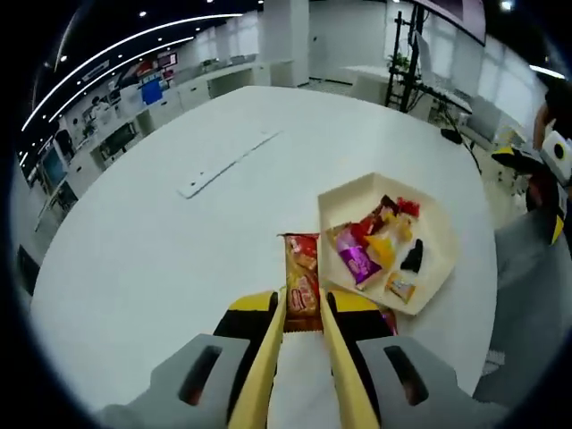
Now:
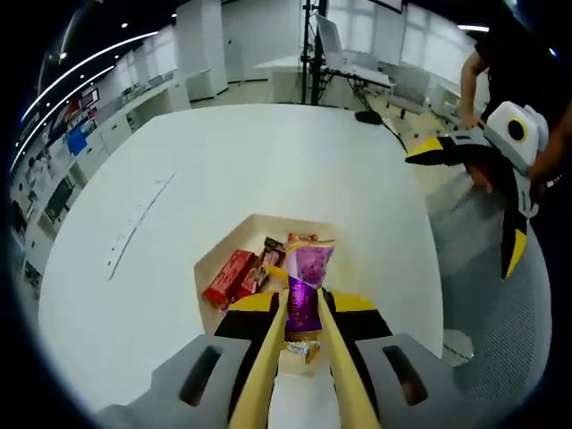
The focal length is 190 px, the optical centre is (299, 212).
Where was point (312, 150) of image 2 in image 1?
[409, 147]
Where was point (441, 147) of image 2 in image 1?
[512, 153]
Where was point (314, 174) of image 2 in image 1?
[412, 165]
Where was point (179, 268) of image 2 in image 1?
[286, 203]
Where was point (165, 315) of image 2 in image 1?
[258, 241]
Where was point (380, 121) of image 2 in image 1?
[461, 141]
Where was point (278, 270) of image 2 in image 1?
[392, 220]
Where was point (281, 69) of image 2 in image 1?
[367, 75]
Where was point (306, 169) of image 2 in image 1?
[405, 159]
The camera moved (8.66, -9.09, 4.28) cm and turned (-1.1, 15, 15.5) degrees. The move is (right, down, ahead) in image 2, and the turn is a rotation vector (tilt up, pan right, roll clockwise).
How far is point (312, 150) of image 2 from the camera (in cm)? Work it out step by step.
In image 1: (409, 147)
Lens distortion: too large to triangulate
Depth by eye ≈ 42.9 cm
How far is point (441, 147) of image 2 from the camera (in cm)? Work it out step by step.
In image 1: (512, 153)
Lens distortion: too large to triangulate
Depth by eye ≈ 15.6 cm
